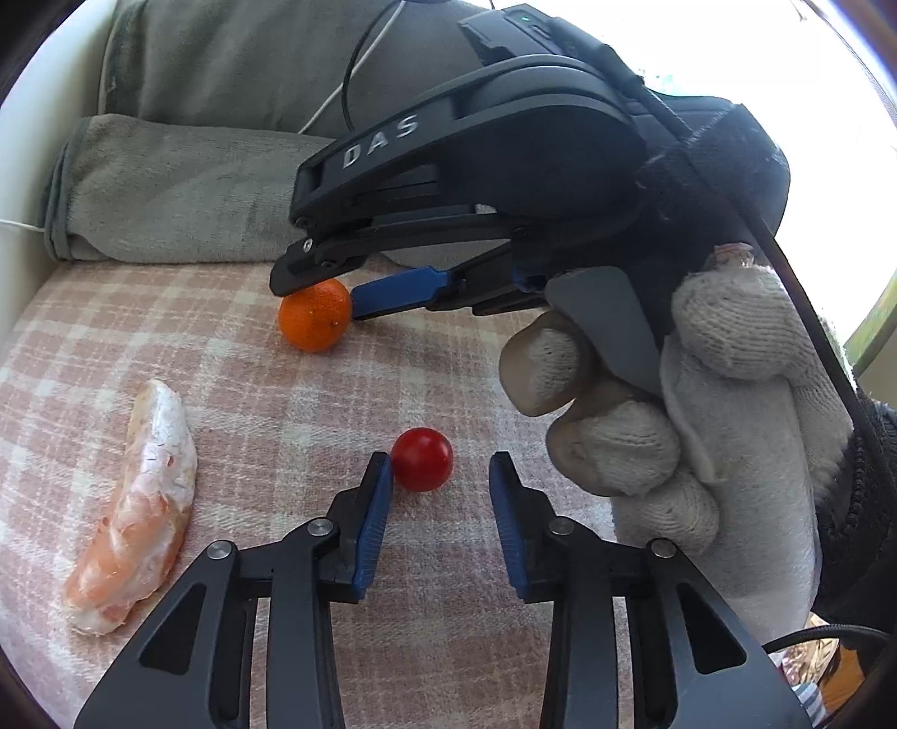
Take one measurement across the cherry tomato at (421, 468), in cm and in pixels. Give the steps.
True size: about 2.4 cm
Opposite edges: (421, 427), (421, 491)
Apparent size = 491 - 427 = 64 px
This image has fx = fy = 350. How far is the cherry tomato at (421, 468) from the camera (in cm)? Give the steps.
Distance = focal length * true size / apparent size = 350 * 2.4 / 64 = 13.1 cm
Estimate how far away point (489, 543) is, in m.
0.127
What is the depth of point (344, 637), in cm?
8.6
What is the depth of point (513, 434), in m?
0.167
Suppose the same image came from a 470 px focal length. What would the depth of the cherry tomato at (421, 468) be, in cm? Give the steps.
Distance = focal length * true size / apparent size = 470 * 2.4 / 64 = 17.6 cm
